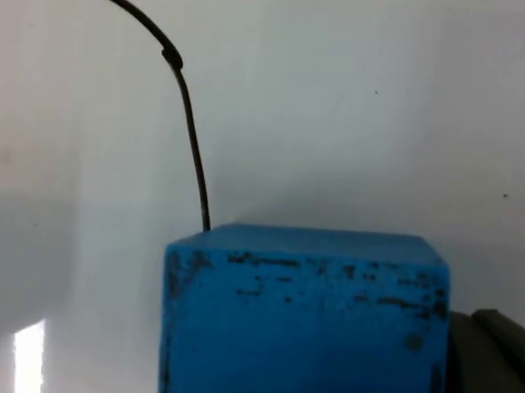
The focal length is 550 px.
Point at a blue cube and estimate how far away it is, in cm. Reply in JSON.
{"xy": [284, 315], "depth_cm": 9.7}
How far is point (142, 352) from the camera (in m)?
0.155
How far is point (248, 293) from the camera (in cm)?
9.8
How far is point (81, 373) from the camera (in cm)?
15.9
